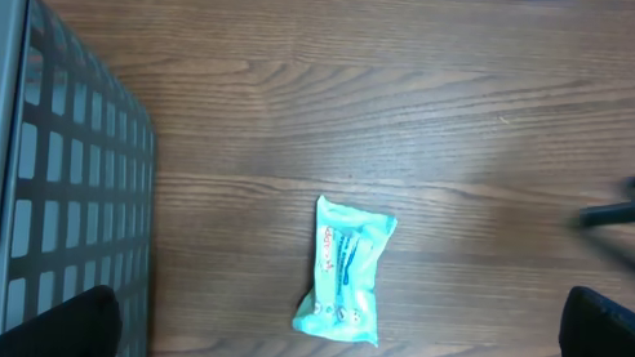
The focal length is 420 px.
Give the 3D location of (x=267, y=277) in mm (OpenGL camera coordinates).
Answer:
(-50, -99, -427)

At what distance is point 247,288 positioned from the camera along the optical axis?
426mm

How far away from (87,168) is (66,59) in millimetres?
69

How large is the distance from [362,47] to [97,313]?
0.41 m

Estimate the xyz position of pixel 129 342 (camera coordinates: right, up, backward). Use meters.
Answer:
(-0.154, -0.134, -0.354)

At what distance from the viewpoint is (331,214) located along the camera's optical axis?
16.51 inches

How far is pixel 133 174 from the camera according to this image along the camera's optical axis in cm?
36.0

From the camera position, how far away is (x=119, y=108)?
32.2 centimetres

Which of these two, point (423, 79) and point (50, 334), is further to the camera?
point (423, 79)

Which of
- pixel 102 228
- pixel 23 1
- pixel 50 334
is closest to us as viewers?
pixel 50 334

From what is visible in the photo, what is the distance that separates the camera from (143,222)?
38.9 cm

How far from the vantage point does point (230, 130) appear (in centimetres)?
43.9

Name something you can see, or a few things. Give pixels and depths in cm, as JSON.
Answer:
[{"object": "basket", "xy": [61, 213], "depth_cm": 24.0}]

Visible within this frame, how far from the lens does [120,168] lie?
32.9cm

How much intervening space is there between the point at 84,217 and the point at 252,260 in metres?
0.19

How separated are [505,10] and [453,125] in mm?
146

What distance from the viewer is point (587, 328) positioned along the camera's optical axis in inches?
3.08

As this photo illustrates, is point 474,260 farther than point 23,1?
Yes
